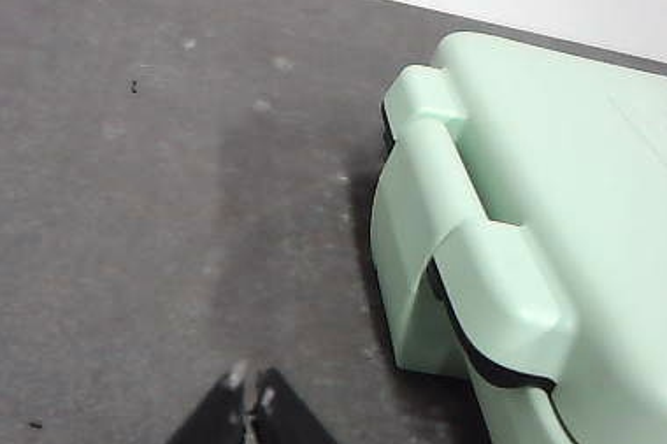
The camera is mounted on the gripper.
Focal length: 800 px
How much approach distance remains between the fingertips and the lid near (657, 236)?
13.5 centimeters.
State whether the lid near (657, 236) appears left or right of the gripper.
Right.
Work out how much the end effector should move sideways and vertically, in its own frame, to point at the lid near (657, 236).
13.0 centimeters right and 2.9 centimeters down.
